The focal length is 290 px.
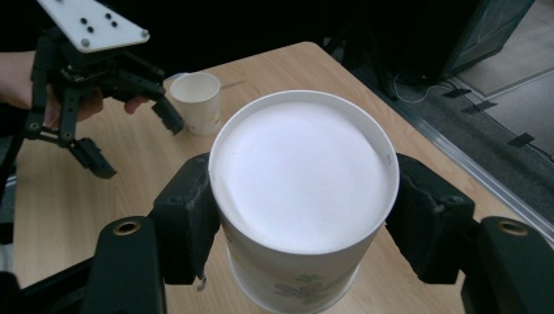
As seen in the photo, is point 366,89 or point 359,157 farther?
point 366,89

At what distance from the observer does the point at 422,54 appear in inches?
61.03

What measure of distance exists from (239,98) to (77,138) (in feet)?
0.908

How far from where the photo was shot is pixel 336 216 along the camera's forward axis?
7.4cm

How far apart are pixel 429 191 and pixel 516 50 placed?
2.472 metres

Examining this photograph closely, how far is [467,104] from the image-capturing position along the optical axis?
1.522 m

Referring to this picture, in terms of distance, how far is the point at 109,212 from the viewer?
38.1cm

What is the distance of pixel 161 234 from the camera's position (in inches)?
2.67

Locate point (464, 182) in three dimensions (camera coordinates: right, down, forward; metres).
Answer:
(0.279, 0.038, 0.419)

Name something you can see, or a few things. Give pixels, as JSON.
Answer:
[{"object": "single cup", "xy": [196, 102]}]

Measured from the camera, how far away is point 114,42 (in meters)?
0.235

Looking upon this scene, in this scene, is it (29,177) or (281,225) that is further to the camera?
(29,177)

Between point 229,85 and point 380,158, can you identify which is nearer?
point 380,158

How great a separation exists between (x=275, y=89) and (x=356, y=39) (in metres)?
1.140

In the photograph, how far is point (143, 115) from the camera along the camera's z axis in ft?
1.634

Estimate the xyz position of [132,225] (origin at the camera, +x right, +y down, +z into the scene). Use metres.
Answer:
(-0.034, 0.016, 0.066)

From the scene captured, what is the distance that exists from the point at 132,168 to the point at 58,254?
14.1 centimetres

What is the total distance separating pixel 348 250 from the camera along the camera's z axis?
0.068 meters
